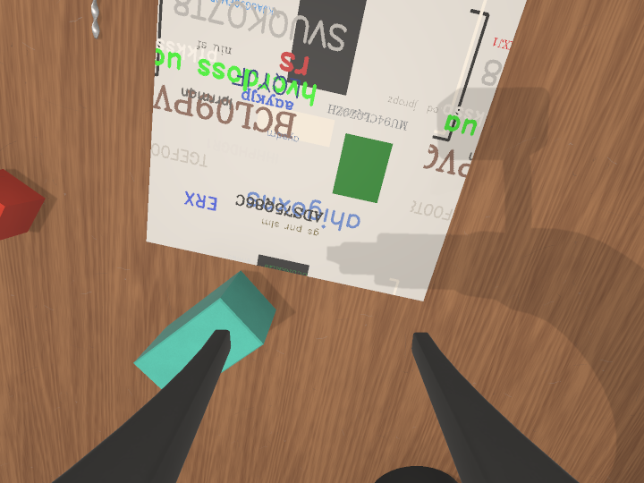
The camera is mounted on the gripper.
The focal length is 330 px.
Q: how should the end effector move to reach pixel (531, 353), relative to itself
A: Right: 6.4 inches / down: 3.3 inches / forward: 4.1 inches.
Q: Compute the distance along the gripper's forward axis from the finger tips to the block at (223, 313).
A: Roughly 2.7 inches.
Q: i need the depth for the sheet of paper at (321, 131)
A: Roughly 8.4 inches.
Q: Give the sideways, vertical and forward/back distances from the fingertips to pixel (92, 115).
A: Left: 6.0 inches / up: 3.5 inches / forward: 4.7 inches.
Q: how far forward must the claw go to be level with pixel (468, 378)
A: Roughly 4.2 inches.
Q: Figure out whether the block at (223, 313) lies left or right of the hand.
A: Left.
